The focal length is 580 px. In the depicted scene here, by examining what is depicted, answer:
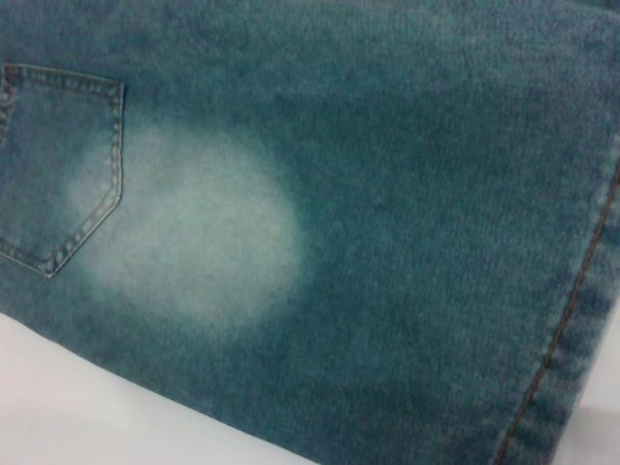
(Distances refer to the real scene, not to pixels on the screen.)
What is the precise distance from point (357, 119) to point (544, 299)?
105 mm

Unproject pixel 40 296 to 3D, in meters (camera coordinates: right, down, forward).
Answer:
(-0.154, 0.035, 0.330)

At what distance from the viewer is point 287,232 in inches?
10.24

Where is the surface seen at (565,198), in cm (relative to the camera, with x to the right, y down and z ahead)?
(8.7, -1.3, 20.7)

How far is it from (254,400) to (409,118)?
0.136m

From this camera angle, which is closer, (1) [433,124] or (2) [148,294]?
(1) [433,124]

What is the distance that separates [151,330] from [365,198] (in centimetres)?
12.7

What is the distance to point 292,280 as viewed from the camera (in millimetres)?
255

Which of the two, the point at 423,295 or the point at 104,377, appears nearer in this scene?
the point at 423,295

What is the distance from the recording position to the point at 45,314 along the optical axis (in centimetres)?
32.6

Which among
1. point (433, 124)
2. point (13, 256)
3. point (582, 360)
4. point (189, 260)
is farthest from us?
point (13, 256)

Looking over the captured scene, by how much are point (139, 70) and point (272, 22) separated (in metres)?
0.098

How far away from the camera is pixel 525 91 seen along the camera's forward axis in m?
0.212

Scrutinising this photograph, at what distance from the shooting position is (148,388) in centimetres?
28.4

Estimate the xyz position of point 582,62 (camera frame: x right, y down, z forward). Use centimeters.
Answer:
(8.9, -5.8, 19.9)

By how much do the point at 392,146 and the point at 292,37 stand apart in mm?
62

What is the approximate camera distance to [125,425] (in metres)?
0.289

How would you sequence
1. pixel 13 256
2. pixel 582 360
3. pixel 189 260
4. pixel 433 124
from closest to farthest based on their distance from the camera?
pixel 582 360, pixel 433 124, pixel 189 260, pixel 13 256

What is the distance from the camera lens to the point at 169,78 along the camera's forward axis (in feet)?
0.991

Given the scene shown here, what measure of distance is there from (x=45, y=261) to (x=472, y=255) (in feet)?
0.785

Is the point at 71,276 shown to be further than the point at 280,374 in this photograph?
Yes

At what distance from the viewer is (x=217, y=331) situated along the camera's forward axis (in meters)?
0.270

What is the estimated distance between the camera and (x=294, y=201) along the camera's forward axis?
0.261 m
